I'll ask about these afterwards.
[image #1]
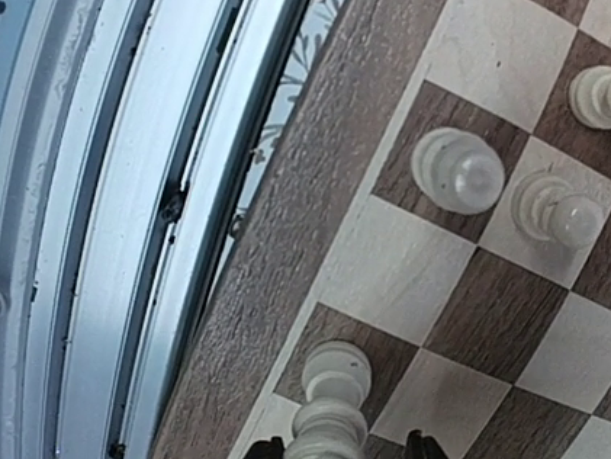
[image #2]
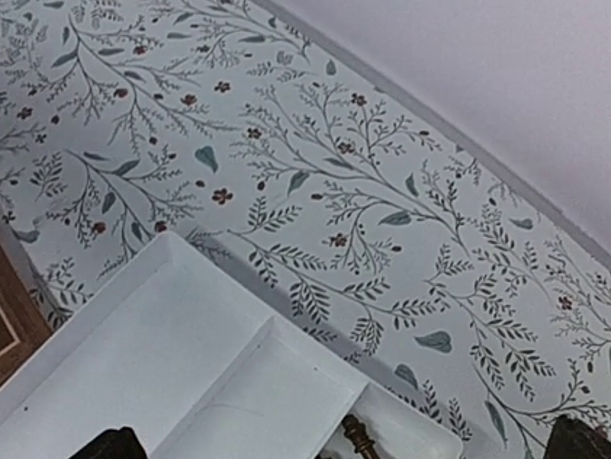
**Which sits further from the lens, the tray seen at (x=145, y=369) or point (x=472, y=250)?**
point (x=472, y=250)

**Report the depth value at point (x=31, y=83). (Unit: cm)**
47.0

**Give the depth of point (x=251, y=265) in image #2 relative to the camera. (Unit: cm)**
39.4

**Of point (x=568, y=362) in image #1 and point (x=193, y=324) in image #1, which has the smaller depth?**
point (x=568, y=362) in image #1

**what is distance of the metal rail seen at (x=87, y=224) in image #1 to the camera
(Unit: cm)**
15.6

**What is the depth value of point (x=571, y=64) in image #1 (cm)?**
10.5

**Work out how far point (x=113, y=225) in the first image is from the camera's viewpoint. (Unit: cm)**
15.5

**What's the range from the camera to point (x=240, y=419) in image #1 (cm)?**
13.6

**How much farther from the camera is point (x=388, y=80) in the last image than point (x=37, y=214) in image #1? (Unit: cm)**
40.1

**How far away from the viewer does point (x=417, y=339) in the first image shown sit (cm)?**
12.4

